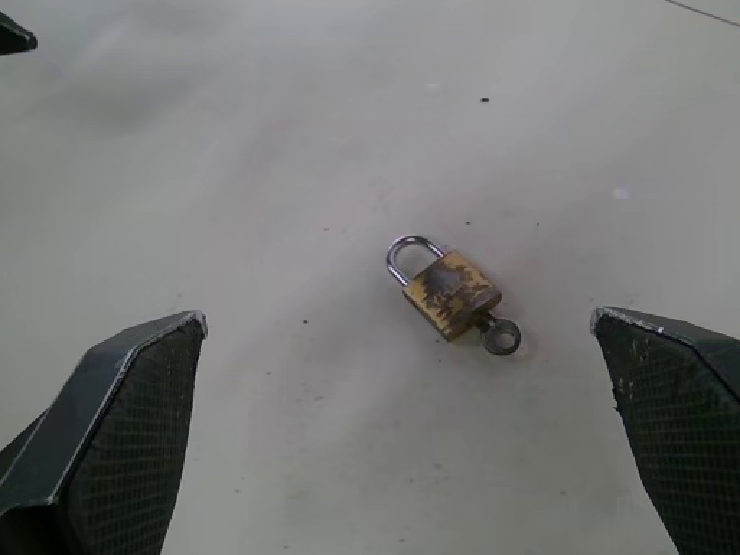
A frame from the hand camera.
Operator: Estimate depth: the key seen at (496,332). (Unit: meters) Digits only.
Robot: 0.179
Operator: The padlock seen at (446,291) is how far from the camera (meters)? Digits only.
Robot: 0.186
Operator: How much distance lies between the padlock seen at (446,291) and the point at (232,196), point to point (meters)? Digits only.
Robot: 0.103
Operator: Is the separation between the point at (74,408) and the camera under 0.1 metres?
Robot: Yes.
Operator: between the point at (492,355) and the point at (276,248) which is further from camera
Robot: point at (276,248)
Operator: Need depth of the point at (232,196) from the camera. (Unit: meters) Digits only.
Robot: 0.237
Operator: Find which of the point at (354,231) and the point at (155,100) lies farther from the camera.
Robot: point at (155,100)
